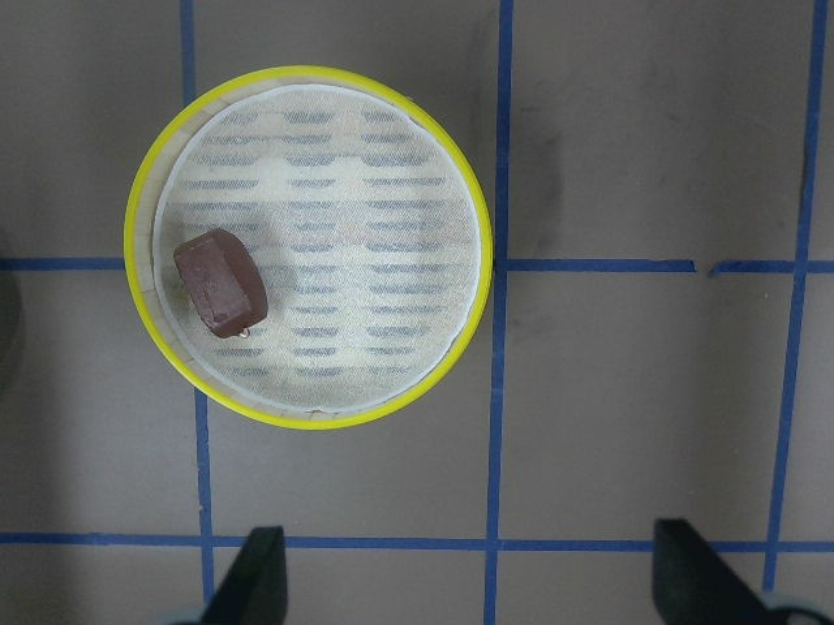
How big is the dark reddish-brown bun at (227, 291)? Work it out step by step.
Actual span ~ 6.2 cm
Edge pixels: (200, 236), (246, 329)
Apparent span = sqrt((246 - 200)**2 + (329 - 236)**2) = 104 px
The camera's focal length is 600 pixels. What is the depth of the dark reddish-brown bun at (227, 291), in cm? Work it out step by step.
Depth = focal length * actual span / apparent span = 600 * 6.2 / 104 = 35.8 cm
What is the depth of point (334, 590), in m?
0.522
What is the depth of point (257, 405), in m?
0.385
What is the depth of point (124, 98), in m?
0.463
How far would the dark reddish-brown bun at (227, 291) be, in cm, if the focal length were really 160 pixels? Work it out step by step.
Depth = focal length * actual span / apparent span = 160 * 6.2 / 104 = 9.5 cm
